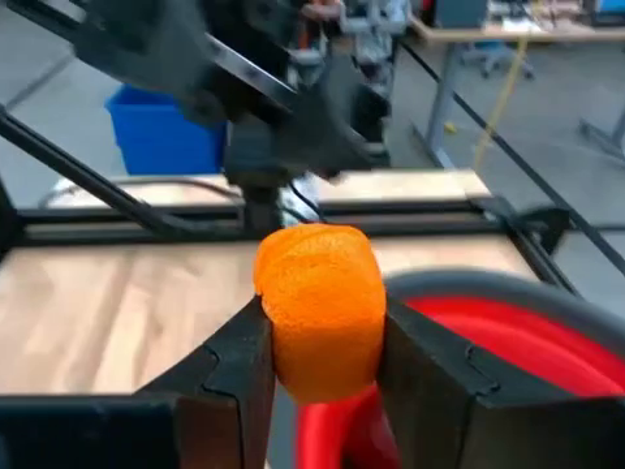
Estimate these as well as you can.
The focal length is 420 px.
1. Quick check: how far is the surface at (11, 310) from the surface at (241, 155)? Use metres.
It comes to 0.341 m.
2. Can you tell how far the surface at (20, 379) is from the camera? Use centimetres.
The camera is 41.0 cm from the surface at (20, 379).
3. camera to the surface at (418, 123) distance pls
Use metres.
About 2.937 m.
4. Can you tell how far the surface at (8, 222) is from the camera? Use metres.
It's about 0.543 m away.
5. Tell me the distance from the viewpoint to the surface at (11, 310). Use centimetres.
The camera is 48.0 cm from the surface at (11, 310).
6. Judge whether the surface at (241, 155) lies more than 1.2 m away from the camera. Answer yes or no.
No.
